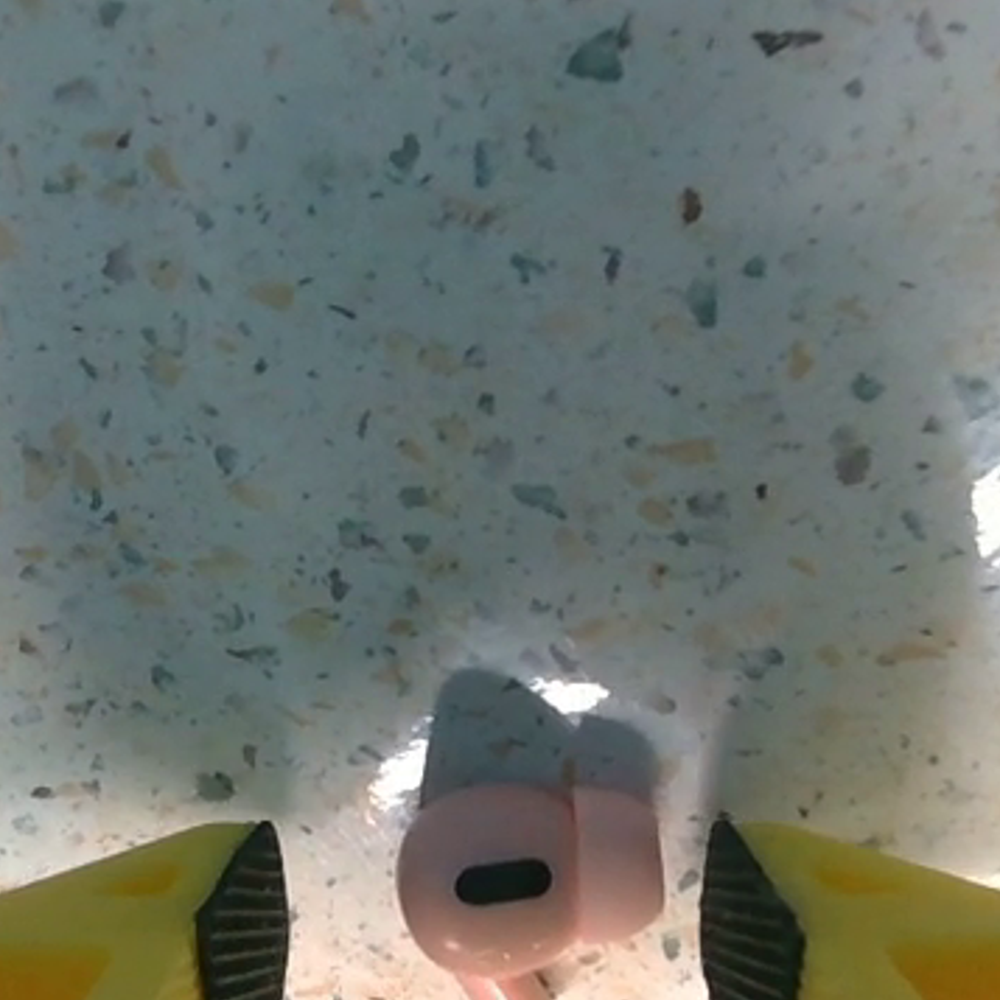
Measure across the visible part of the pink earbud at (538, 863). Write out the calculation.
True size ≈ 1.9 cm
Edge pixels: (460, 980), (590, 787)
Size in pixels = √((590 - 460)² + (980 - 787)²) = 233 px
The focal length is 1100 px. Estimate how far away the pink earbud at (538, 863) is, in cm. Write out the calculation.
Distance from the camera = focal length × true size / size in pixels = 1100 × 1.9 / 233 = 9.0 cm
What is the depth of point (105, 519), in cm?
9.1
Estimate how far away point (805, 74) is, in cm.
7.2
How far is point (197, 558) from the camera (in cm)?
9.1
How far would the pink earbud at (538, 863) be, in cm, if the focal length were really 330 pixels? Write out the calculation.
Distance from the camera = focal length × true size / size in pixels = 330 × 1.9 / 233 = 2.7 cm
